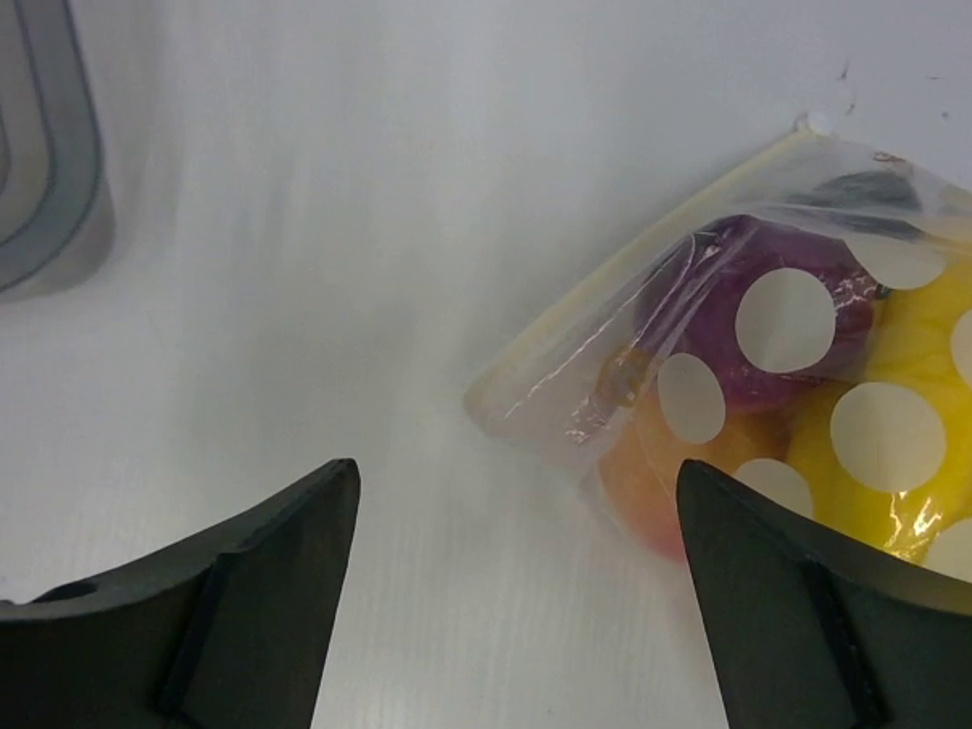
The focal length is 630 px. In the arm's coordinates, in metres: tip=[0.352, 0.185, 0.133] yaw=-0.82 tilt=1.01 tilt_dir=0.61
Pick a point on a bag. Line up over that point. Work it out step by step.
Bag: pixel (811, 331)
Spot straight below the gripper: (459, 475)
Offset right in the image ≈ 0.085 m
Offset up in the image ≈ 0.038 m
Image right, in the arm's axes = (cos(yaw), sin(yaw)) = (cos(-0.82), sin(-0.82)) = (0.682, -0.731)
Image up, in the arm's axes = (-sin(yaw), cos(yaw)) = (0.731, 0.682)
Move = offset right * image right + offset up * image up = 0.085 * (0.682, -0.731) + 0.038 * (0.731, 0.682) = (0.086, -0.036) m
Goal = tip + move = (0.352, 0.185) + (0.086, -0.036) = (0.438, 0.149) m
Distance to move = sqrt(0.086^2 + (-0.036)^2) = 0.093 m
Lined up before moving (within 0.02 m)? 0.093 >= 0.02, so no
